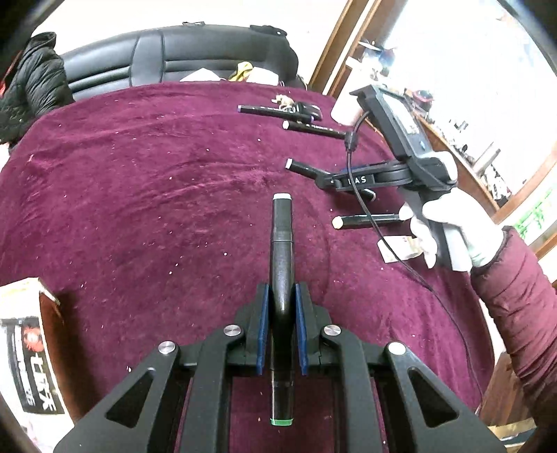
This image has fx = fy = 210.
Operator: Would you say the point at (x=292, y=340) sits under 9.7 inches away from the camera?
A) Yes
B) No
Robot: A) Yes
Operator: Report the point-to-point distance between the point at (x=420, y=340) and the point at (x=268, y=225).
A) 5.8 inches
B) 9.1 inches
Robot: B) 9.1 inches
Operator: What's the depth to the point at (x=427, y=319)?
A) 8.5 inches
B) 4.3 inches
Robot: A) 8.5 inches
Operator: distance camera the point at (x=268, y=225)
A) 4.1 inches
B) 0.9 inches
C) 8.6 inches
D) 1.9 inches
Robot: C) 8.6 inches
Operator: Quick one: depth of the point at (x=420, y=340)?
A) 7.7 inches
B) 4.4 inches
C) 2.5 inches
Robot: A) 7.7 inches
Operator: Estimate depth: the point at (x=256, y=63).
A) 55.1 inches
B) 38.3 inches
Robot: B) 38.3 inches
Operator: Camera distance of the point at (x=177, y=247)?
A) 6.8 inches
B) 3.1 inches
Robot: A) 6.8 inches
Operator: How far apart are the point at (x=335, y=90) and the point at (x=177, y=247) in real space, point to point?
A) 57.4 inches
B) 135.9 inches
C) 88.3 inches
D) 37.3 inches
Robot: A) 57.4 inches
